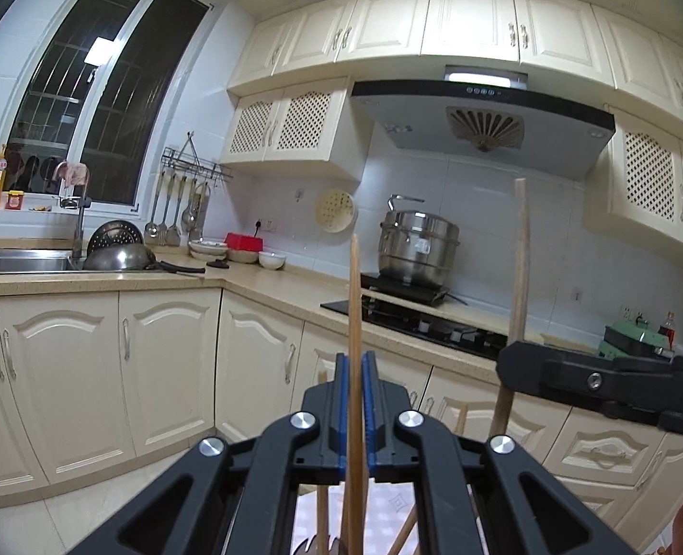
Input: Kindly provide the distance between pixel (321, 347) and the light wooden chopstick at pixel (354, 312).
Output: 74.8 cm
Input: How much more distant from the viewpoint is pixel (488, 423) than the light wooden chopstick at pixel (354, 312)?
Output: 47.8 cm
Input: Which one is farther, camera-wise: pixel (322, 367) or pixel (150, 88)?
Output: pixel (150, 88)
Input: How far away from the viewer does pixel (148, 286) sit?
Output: 79.4 cm
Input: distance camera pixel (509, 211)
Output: 109.9 cm
